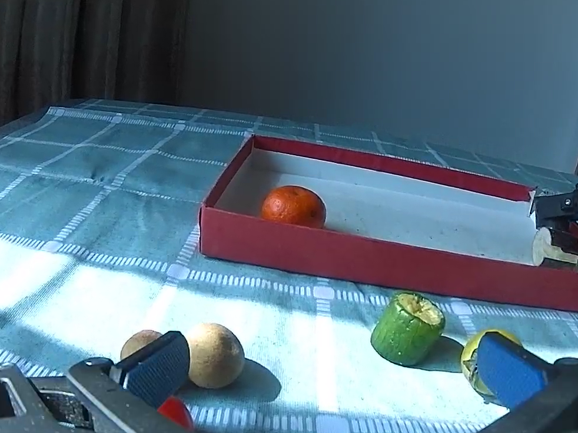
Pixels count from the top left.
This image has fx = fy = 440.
Q1. Is the breadth of the green cut chunk smaller than 0.6 inches? Answer yes or no.
A1. no

Q2. Need depth of the checked tablecloth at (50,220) from the camera.
A2. The checked tablecloth sits 10.6 inches from the camera.

Q3. closest to cam between the green cut chunk and the box?
A3. Of the box and the green cut chunk, the one nearer the lens is the green cut chunk.

